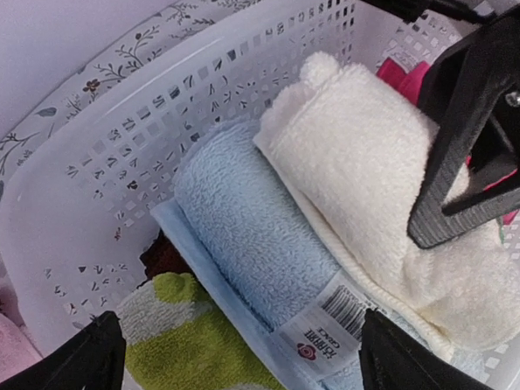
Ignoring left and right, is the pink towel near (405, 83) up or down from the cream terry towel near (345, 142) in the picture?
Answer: Up
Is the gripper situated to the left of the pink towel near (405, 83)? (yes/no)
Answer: Yes
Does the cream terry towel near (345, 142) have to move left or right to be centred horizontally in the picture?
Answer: Left
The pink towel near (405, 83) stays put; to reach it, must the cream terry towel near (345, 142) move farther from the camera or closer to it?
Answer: Farther
